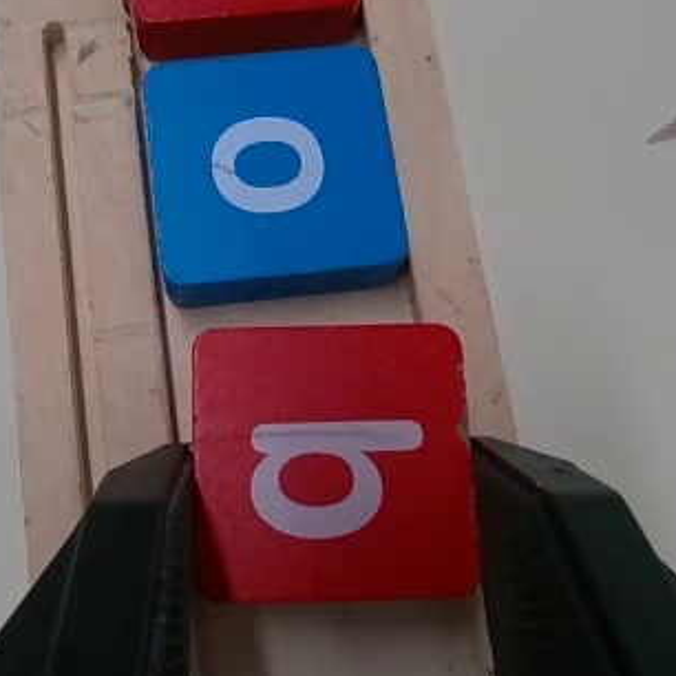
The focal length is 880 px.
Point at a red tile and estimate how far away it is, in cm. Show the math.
Location: (334, 482)
Edge pixels: (195, 466), (469, 460)
Span in pixels = √((469 − 195)² + (466 − 460)²) = 274 px
Real span ≈ 3.0 cm
Distance = focal length × real span / span in pixels = 880 × 3.0 / 274 = 9.6 cm
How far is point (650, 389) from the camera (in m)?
0.132
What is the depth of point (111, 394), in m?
0.114
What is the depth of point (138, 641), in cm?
6.5
